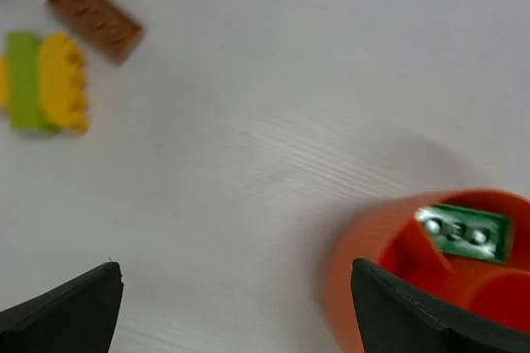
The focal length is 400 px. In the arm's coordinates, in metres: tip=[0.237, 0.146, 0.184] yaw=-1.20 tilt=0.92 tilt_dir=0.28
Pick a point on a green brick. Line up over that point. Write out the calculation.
Green brick: at (464, 232)
Spot straight below the gripper: (219, 252)
Gap right in the image ≈ 0.159 m
Gap up in the image ≈ 0.013 m
Image right, in the arm's axes = (cos(yaw), sin(yaw)) = (cos(-1.20), sin(-1.20)) = (0.362, -0.932)
Image up, in the arm's axes = (-sin(yaw), cos(yaw)) = (0.932, 0.362)
Move = gap right × image right + gap up × image up = 0.159 × (0.362, -0.932) + 0.013 × (0.932, 0.362) = (0.070, -0.143) m
New position = tip + move = (0.237, 0.146) + (0.070, -0.143) = (0.307, 0.003) m
Length of the move = √(0.070² + (-0.143)²) = 0.159 m
Lined up already (within 0.02 m)? 0.159 ≥ 0.02, so no
